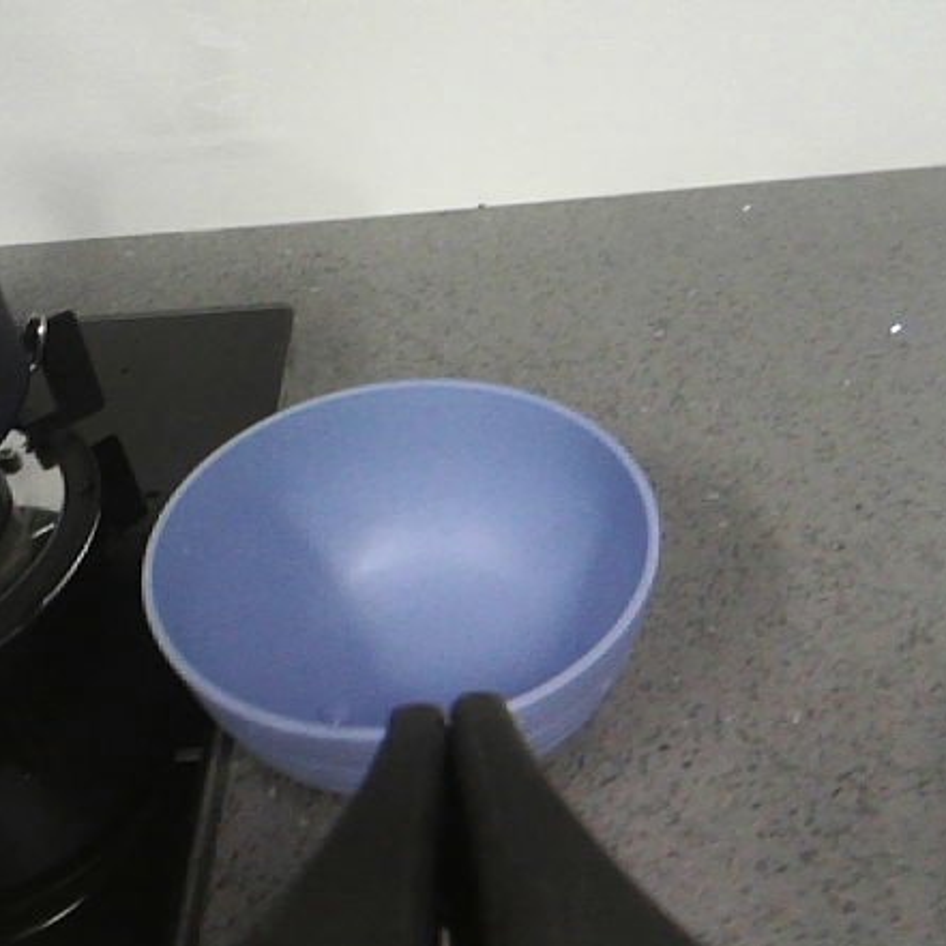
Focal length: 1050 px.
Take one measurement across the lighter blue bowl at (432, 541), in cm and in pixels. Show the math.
Actual size ≈ 14.2 cm
Opposite edges: (154, 628), (657, 529)
Apparent size = √((657 - 154)² + (628 - 529)²) = 513 px
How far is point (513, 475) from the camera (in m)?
0.367
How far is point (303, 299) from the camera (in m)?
0.555
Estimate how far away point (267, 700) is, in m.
0.328
